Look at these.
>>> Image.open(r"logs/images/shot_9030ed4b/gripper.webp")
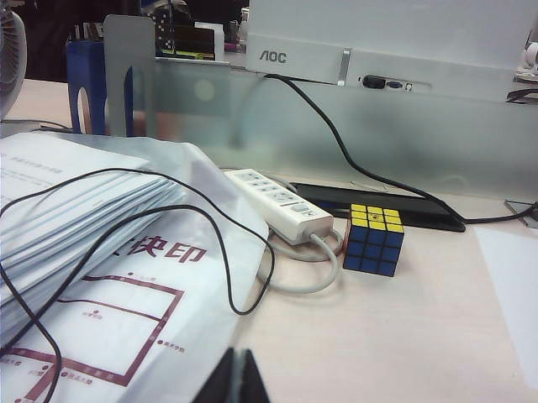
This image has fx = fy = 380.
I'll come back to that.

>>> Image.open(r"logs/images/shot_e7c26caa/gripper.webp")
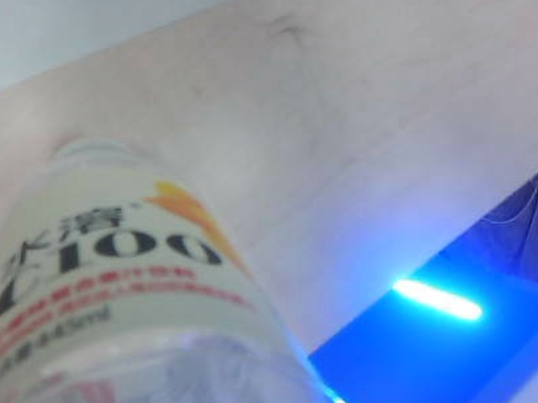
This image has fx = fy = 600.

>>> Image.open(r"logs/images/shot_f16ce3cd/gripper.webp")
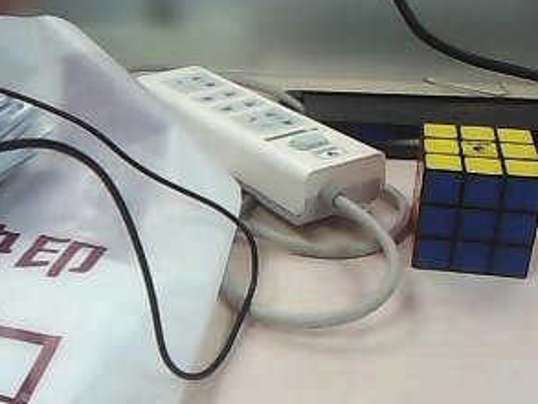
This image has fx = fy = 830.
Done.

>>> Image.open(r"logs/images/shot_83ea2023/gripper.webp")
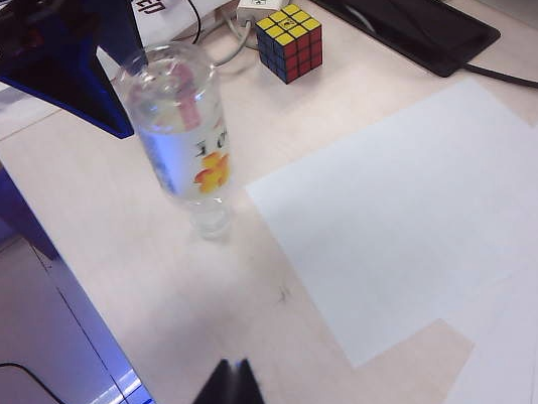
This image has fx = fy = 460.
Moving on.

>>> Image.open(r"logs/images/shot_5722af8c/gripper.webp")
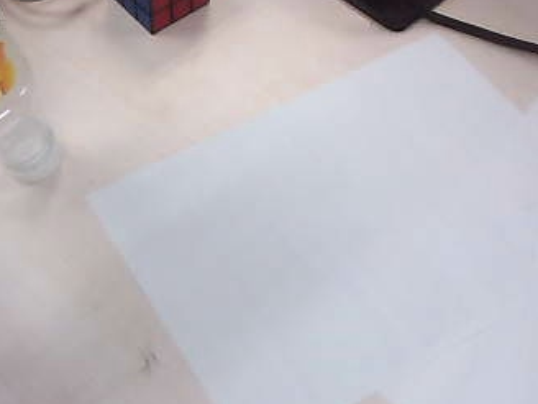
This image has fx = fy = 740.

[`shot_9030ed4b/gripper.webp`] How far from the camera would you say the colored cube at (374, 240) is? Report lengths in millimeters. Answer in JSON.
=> {"estimate_mm": 417}
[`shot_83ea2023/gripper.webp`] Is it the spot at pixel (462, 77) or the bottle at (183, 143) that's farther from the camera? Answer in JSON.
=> {"estimate": "spot at pixel (462, 77)"}
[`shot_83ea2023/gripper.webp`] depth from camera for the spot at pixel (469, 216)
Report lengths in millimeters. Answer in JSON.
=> {"estimate_mm": 440}
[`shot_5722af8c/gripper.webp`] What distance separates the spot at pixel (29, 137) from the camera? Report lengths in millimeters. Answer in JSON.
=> {"estimate_mm": 482}
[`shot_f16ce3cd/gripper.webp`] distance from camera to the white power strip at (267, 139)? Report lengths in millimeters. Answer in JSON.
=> {"estimate_mm": 468}
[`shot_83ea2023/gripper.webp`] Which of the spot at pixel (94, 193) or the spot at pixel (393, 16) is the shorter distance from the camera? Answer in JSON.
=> {"estimate": "spot at pixel (94, 193)"}
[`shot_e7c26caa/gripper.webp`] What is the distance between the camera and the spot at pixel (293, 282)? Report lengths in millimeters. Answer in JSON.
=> {"estimate_mm": 291}
